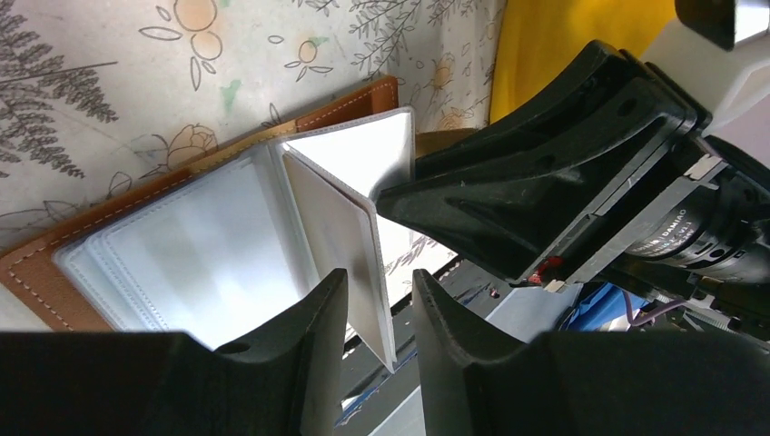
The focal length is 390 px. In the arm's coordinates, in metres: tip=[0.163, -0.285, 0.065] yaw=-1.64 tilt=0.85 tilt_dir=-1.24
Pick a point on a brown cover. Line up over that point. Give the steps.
Brown cover: at (33, 277)
Where the gripper would land: (330, 239)
Gap right in the image ≈ -0.091 m
Gap up in the image ≈ 0.021 m, ignoring height (the point only appears below the landing spot because of the viewpoint)
Image right, in the arm's axes = (cos(yaw), sin(yaw)) = (cos(-1.64), sin(-1.64)) = (-0.069, -0.998)
Image up, in the arm's axes = (-sin(yaw), cos(yaw)) = (0.998, -0.069)
Move = gap right * image right + gap up * image up = -0.091 * (-0.069, -0.998) + 0.021 * (0.998, -0.069) = (0.027, 0.089) m
Goal = tip + move = (0.163, -0.285) + (0.027, 0.089) = (0.190, -0.196) m
Distance to move = sqrt(0.027^2 + 0.089^2) = 0.093 m
Already lined up (within 0.02 m)? 0.093 >= 0.02, so no
